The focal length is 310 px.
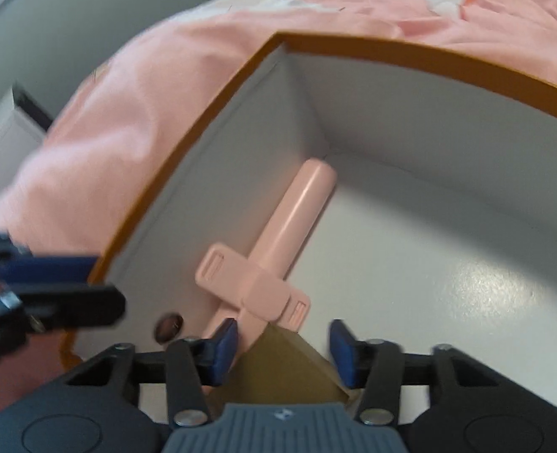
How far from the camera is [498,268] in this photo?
0.17 m

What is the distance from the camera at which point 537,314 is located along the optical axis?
0.14m

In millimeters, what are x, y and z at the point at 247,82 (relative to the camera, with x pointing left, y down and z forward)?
(17, -79, 162)

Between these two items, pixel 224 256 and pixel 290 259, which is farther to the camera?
pixel 290 259

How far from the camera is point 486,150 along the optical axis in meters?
0.14

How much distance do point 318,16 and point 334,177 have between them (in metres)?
0.17

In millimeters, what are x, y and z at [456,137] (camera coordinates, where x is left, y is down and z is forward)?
(-98, -51, 152)

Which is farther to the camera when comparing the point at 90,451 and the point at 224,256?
the point at 224,256

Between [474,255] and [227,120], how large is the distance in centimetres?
17.1

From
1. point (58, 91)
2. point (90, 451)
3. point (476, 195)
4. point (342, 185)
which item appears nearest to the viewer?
point (90, 451)

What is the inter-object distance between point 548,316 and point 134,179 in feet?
0.92

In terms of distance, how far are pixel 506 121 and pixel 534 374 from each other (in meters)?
0.15

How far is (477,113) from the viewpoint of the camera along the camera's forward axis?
12.6 centimetres

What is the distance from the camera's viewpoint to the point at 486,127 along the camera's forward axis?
129 millimetres

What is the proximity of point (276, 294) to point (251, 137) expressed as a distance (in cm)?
9.5

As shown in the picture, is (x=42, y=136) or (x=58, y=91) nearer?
(x=42, y=136)

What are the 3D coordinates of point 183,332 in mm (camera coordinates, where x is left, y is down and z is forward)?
(65, 71, 200)

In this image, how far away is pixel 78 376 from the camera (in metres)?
0.06

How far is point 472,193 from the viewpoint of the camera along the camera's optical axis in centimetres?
18.4

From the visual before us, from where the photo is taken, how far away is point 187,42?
0.776 ft

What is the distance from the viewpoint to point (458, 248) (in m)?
0.18

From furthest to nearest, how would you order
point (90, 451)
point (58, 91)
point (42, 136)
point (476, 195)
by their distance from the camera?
1. point (58, 91)
2. point (42, 136)
3. point (476, 195)
4. point (90, 451)

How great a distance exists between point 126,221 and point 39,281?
0.181 feet
